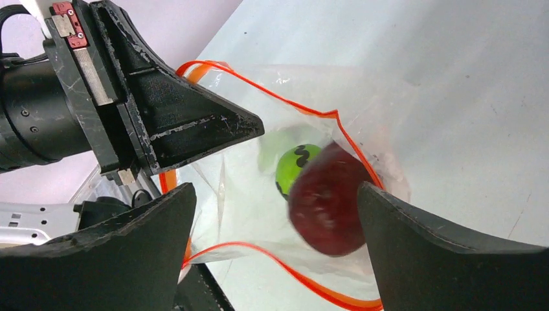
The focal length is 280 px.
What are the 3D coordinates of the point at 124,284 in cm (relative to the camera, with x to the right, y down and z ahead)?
(-4.4, 3.7, 8.0)

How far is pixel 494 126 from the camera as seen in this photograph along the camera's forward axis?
328mm

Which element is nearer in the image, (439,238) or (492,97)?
(439,238)

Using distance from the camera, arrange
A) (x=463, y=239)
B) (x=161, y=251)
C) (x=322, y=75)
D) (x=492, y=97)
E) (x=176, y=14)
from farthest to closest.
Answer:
(x=176, y=14), (x=322, y=75), (x=492, y=97), (x=161, y=251), (x=463, y=239)

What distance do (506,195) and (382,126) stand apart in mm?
162

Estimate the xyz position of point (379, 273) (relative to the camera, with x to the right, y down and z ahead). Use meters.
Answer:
(0.044, 0.049, 0.118)

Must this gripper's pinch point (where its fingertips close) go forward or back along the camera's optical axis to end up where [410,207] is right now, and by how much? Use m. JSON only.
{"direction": "back", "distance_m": 0.044}

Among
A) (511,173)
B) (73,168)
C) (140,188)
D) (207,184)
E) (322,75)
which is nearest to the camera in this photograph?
(511,173)

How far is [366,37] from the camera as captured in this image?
1.521 ft

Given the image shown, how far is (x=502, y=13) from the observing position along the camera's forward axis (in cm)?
37.2

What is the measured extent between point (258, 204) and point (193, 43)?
1.601 feet

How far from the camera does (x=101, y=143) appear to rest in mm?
153

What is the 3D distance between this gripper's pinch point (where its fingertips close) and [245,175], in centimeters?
33.8

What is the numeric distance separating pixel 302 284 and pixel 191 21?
2.100ft

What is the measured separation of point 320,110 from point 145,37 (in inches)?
18.02

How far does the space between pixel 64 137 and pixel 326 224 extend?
7.38 inches

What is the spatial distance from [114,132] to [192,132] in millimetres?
47

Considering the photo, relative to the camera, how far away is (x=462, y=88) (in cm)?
36.1

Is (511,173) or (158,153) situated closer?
(158,153)

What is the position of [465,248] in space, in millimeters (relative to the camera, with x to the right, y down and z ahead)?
(45, 22, 65)

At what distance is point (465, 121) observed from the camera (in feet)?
1.133

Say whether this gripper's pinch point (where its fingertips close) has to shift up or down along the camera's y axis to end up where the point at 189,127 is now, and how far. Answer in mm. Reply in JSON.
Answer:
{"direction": "up", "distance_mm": 37}

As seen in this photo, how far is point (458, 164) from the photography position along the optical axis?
33.2 cm

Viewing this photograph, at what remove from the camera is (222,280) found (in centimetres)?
43.2

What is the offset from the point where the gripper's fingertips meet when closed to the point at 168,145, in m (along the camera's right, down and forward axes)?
(-0.073, -0.025, 0.038)

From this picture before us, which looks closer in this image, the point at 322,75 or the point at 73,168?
the point at 322,75

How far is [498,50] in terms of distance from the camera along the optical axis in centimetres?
35.7
